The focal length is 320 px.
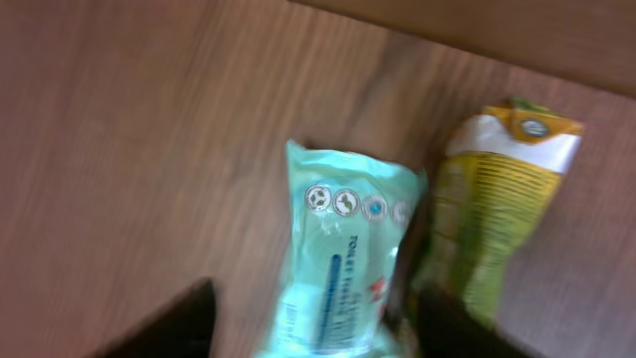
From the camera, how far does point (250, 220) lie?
8.21 inches

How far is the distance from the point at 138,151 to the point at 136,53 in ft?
0.230

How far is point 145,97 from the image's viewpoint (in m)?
0.224

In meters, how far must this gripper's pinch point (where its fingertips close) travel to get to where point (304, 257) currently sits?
0.082

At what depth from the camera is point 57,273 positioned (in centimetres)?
23.0

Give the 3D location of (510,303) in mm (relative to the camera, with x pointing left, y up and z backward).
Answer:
(-111, -72, -182)

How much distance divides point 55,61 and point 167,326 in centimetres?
26.4

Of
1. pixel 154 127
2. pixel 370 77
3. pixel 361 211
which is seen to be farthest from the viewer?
pixel 154 127

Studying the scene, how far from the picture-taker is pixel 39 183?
235 millimetres

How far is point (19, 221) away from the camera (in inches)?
9.30

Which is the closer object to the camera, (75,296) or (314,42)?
(314,42)

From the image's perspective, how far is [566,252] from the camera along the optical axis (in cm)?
17.9

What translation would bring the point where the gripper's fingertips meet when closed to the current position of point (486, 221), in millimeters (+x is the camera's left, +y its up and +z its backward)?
(-71, 17, -38)

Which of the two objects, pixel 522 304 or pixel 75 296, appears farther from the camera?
pixel 75 296

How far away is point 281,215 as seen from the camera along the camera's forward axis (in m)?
0.206

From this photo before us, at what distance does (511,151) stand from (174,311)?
128 mm

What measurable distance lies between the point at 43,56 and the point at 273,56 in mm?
178

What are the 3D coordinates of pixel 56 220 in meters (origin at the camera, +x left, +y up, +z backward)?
(0.188, -0.031, -0.231)

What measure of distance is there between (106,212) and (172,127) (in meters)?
0.077

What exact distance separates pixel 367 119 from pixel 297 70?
5.5 centimetres

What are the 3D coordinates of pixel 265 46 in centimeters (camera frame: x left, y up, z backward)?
(3.2, 8.6, -21.1)

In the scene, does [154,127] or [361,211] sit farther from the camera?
[154,127]

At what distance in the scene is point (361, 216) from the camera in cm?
17.2

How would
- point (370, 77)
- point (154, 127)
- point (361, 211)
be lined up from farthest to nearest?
point (154, 127) > point (370, 77) > point (361, 211)

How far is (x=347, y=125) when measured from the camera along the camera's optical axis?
0.201 m

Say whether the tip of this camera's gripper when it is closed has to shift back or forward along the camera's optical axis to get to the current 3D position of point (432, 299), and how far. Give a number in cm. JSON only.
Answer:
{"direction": "back", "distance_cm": 1.8}

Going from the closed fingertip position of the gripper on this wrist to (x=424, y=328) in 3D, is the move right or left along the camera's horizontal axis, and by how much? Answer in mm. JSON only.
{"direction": "right", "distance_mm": 27}
